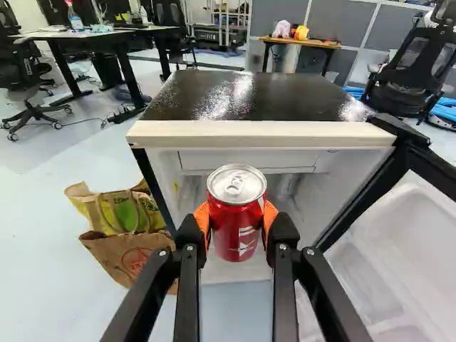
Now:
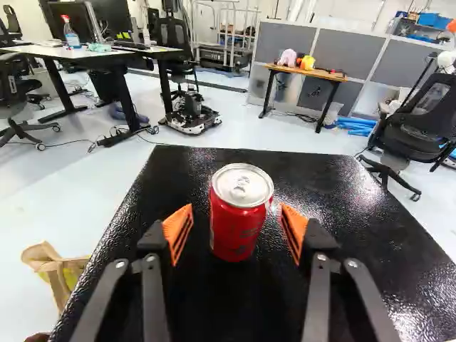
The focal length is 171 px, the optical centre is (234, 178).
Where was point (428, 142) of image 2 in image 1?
[413, 95]
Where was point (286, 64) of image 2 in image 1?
[280, 35]
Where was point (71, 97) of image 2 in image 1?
[77, 82]
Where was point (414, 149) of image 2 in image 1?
[401, 104]
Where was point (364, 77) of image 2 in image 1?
[358, 44]
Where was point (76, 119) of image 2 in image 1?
[84, 102]
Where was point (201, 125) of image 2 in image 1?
hidden
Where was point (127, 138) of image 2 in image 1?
[134, 115]
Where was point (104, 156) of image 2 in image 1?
[115, 131]
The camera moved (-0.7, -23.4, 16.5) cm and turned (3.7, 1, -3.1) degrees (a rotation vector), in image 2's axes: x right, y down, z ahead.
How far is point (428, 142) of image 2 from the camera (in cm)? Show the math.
Same point in image 1: (413, 95)
Lens distortion: too large to triangulate
Depth: about 128.5 cm
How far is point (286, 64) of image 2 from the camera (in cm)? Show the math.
Same point in image 1: (280, 35)
Lens distortion: small
Without the rotation = (280, 35) rotated by (-3.7, -1, 3.1) degrees = (282, 56)
Shift in y = 56 - 64 = -8 px, too small to triangulate
Depth: about 220.8 cm
